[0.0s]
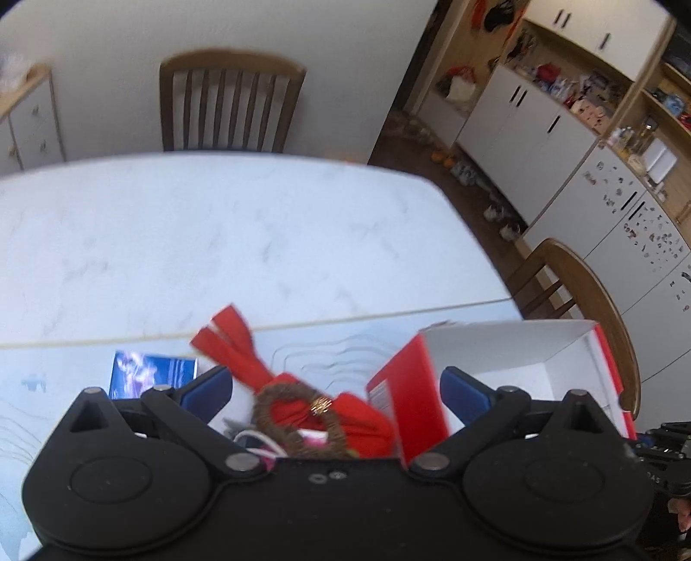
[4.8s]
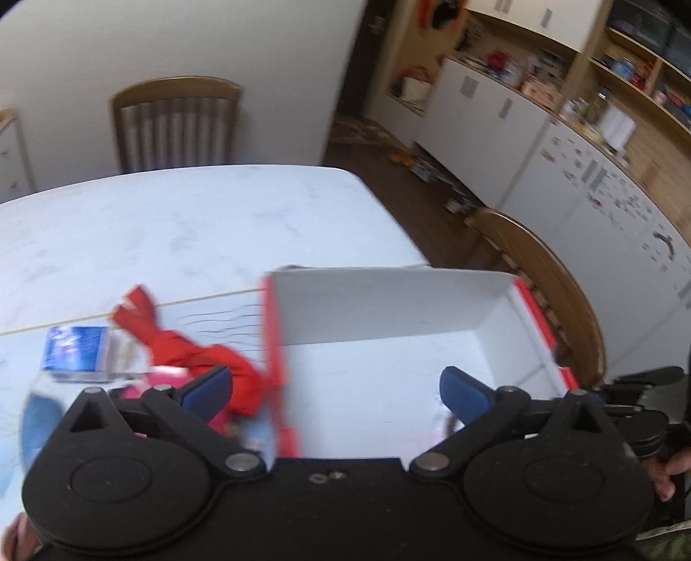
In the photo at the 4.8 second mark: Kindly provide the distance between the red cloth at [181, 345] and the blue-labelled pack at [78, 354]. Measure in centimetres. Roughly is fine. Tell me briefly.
That's roughly 11 cm.
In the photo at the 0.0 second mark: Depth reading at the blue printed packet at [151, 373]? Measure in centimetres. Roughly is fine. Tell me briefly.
The depth is 22 cm.
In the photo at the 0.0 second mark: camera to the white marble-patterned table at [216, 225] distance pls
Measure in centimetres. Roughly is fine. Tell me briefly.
About 36 cm from the camera.
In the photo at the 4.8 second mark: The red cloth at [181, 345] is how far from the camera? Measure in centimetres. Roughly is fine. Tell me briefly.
Somewhere near 25 cm.
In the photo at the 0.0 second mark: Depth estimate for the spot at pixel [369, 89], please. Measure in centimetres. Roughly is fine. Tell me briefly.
I'd estimate 102 cm.
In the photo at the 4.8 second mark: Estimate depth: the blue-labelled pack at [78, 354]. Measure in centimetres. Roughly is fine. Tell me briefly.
22 cm, roughly.
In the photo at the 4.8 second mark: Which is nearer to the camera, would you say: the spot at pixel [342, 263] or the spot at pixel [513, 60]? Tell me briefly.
That's the spot at pixel [342, 263].
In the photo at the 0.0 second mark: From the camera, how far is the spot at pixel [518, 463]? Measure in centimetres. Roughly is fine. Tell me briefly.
It's roughly 5 cm from the lens.
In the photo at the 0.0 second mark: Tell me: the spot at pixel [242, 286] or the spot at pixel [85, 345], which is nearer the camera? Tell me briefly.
Pretty sure it's the spot at pixel [85, 345].
